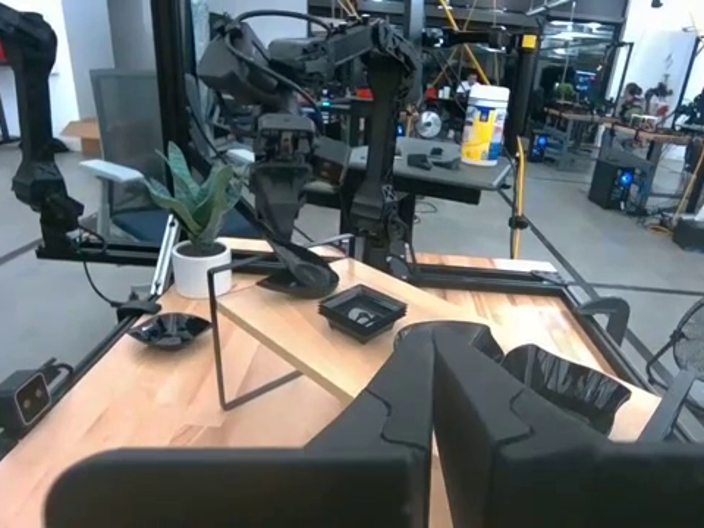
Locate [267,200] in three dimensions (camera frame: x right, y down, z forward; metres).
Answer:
(-0.087, -0.067, 0.510)

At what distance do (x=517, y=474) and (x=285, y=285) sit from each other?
1.495ft

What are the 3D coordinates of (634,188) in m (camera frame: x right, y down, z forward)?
(2.755, -0.736, 4.426)

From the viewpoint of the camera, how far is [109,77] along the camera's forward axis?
6.446 ft

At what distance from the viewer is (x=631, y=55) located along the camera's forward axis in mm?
4550

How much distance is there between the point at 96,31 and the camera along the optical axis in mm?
4333

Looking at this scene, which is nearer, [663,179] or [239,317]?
[239,317]

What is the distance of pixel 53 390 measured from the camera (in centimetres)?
57.6

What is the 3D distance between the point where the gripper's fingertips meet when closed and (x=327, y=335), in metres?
0.343

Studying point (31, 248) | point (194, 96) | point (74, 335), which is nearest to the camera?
point (194, 96)

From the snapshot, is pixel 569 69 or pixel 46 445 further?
pixel 569 69

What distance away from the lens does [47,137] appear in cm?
85.3

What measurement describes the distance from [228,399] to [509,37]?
1284mm

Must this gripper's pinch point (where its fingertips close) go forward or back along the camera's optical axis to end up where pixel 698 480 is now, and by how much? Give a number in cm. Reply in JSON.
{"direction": "back", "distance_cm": 7.5}

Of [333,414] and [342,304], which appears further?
[333,414]

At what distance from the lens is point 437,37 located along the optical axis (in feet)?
4.578

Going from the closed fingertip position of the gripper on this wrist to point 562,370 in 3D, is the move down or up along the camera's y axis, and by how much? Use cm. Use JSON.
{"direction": "down", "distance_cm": 6.2}

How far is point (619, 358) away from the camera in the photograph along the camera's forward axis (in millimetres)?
672

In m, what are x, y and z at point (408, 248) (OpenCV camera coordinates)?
(0.119, -0.032, 0.981)

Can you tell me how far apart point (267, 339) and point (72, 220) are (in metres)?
0.673

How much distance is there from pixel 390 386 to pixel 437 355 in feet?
0.057

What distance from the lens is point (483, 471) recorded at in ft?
0.220

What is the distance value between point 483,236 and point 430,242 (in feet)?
1.466

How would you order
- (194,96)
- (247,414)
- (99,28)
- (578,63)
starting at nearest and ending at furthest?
(247,414)
(194,96)
(99,28)
(578,63)

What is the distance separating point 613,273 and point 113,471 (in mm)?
3545

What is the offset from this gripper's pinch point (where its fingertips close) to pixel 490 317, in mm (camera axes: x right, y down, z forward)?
(222, 73, 700)

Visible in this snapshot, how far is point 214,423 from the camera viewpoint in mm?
542
